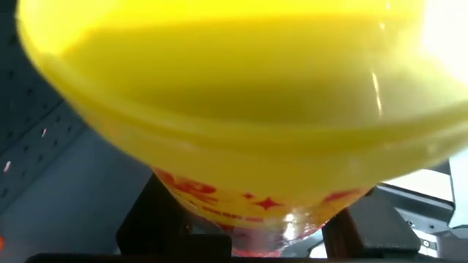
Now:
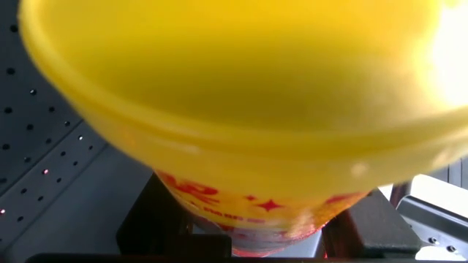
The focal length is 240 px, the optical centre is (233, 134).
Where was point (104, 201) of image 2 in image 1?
[82, 175]
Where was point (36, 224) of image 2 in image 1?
[19, 198]
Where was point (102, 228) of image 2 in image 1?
[80, 198]
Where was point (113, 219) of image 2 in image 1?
[91, 190]
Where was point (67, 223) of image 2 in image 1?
[49, 195]
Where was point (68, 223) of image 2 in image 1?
[49, 196]
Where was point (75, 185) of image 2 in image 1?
[56, 163]
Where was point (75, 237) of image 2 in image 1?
[56, 207]
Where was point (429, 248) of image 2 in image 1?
hidden
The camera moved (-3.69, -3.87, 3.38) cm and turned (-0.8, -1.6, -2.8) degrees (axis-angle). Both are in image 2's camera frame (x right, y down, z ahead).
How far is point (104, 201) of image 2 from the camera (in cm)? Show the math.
Same point in image 1: (82, 175)
Lens distortion: small
Without the rotation = (82, 175) rotated by (0.8, 1.6, 2.8) degrees = (90, 164)
Parallax in y = 164 − 201 = -37 px
Pixels from centre = 164 − 134 = 30 px
Depth = (focal length × move down − pixels from centre × move ahead) ÷ parallax = (240 × (-3.87) − 30 × 3.38) ÷ (-37) = (-928.8 − 101.4) ÷ (-37) = -1030.2 ÷ (-37) = 27.8 cm
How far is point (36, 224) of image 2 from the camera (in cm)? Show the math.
Same point in image 1: (19, 198)
Lens distortion: small
Without the rotation = (19, 198) rotated by (0.8, 1.6, 2.8) degrees = (29, 183)
Parallax in y = 183 − 224 = -41 px
Pixels from centre = 183 − 134 = 49 px
Depth = (focal length × move down − pixels from centre × move ahead) ÷ parallax = (240 × (-3.87) − 49 × 3.38) ÷ (-41) = (-928.8 − 165.62) ÷ (-41) = -1094.42 ÷ (-41) = 26.7 cm
